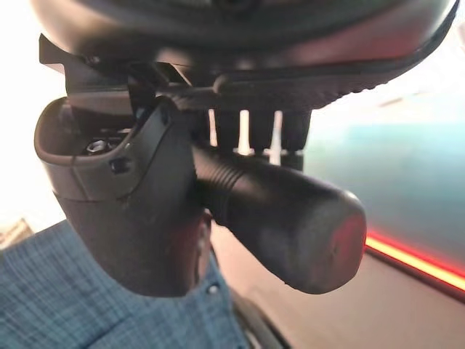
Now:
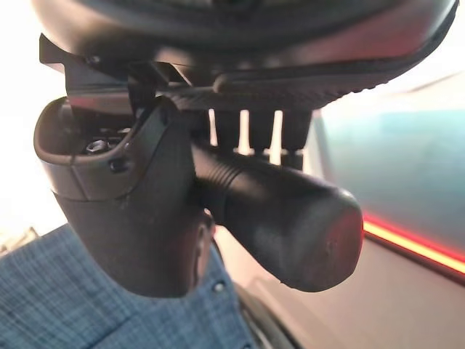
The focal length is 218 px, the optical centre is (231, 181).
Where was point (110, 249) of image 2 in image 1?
on the gripper
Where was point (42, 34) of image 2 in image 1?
on the gripper
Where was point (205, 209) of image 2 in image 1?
on the gripper
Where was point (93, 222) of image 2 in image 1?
on the gripper
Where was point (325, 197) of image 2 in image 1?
on the gripper
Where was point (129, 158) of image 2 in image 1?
on the gripper
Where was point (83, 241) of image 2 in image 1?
on the gripper
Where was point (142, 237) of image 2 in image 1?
on the gripper
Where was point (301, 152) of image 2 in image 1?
on the gripper
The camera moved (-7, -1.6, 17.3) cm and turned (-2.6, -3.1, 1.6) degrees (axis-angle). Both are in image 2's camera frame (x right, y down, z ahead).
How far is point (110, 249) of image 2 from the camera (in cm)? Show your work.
Same point in image 1: it moves with the camera, so can't triangulate
Depth by eye ≈ 6.3 cm
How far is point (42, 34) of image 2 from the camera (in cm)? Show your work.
Same point in image 1: it moves with the camera, so can't triangulate
Depth by eye ≈ 5.3 cm
